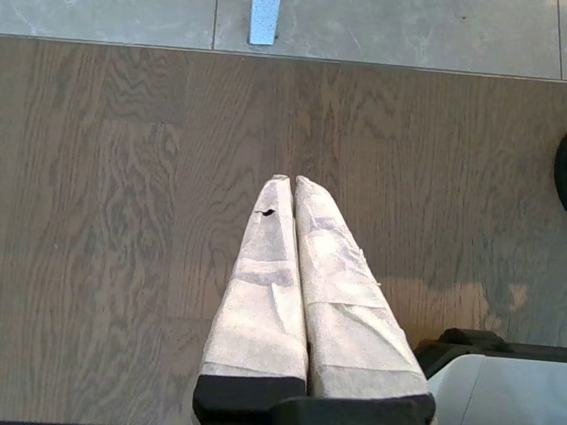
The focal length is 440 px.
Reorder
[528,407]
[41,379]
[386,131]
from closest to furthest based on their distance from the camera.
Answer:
1. [528,407]
2. [41,379]
3. [386,131]

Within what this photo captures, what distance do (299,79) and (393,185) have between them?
0.777ft

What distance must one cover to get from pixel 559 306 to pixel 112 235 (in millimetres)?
727

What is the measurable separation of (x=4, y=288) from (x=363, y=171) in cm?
59.5

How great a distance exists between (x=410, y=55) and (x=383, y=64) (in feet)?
0.173

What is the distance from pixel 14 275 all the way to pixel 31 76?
0.325 meters

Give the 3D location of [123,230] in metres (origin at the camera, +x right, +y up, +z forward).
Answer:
(-0.251, -0.029, 0.668)

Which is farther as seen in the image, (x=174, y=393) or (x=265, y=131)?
(x=265, y=131)

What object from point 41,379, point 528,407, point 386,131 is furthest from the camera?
point 386,131

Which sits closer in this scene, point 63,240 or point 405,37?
point 63,240

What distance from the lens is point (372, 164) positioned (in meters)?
0.735

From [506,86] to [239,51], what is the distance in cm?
46.6

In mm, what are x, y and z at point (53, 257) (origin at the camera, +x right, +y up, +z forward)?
(-357, -69, 648)

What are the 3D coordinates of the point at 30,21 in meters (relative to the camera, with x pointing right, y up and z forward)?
(-0.425, 0.321, 0.697)

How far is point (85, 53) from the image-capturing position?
0.702 m

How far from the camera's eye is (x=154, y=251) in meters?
0.670

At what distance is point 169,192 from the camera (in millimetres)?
686

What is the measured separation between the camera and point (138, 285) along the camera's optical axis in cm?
65.9

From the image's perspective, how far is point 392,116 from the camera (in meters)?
0.751

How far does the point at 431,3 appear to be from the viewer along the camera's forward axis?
790mm

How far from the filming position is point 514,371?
453 mm

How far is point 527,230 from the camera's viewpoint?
2.460 feet

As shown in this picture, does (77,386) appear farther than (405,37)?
No
